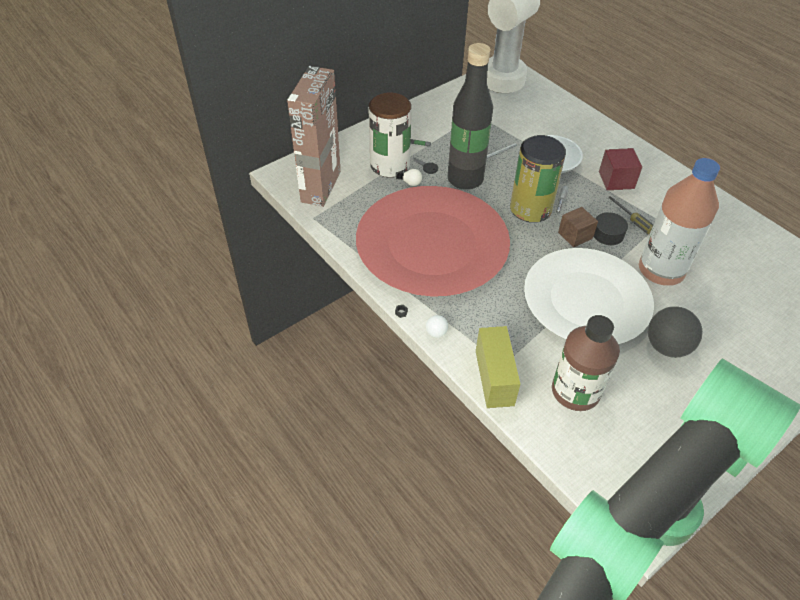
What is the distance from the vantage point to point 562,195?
3.674ft

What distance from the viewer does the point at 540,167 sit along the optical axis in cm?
100.7

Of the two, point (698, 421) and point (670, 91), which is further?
point (670, 91)

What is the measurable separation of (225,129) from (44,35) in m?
1.791

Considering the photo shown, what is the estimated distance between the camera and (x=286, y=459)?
4.994 feet

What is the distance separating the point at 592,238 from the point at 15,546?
1240mm

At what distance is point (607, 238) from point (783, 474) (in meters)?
0.828

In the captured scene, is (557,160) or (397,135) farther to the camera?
(397,135)

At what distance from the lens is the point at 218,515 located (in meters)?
1.441

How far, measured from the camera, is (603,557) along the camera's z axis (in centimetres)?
50.4

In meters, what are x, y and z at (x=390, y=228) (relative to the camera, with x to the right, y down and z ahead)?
(-0.014, -0.109, 1.077)

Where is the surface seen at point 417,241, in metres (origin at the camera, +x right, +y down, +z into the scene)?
(0.026, -0.088, 1.061)

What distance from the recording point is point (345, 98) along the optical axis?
138.8cm

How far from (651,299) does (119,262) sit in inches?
55.82

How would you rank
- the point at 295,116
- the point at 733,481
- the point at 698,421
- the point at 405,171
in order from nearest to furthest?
the point at 698,421 < the point at 733,481 < the point at 295,116 < the point at 405,171

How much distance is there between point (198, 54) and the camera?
3.697 feet

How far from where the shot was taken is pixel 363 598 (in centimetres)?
134.1
